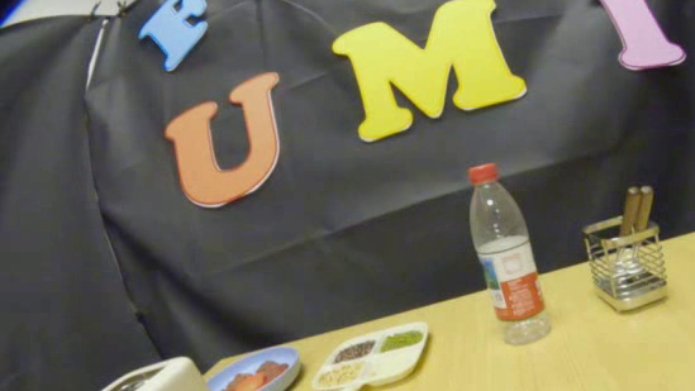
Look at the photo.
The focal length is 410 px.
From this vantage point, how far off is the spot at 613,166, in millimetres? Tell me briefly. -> The depth of the spot at 613,166 is 719 mm.
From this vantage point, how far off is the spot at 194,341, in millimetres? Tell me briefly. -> The depth of the spot at 194,341 is 944 mm.
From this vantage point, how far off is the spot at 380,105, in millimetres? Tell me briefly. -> The depth of the spot at 380,105 is 872 mm.
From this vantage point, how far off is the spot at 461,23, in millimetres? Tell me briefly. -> The depth of the spot at 461,23 is 827 mm.
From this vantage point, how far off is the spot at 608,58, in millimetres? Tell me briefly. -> The depth of the spot at 608,58 is 716 mm.
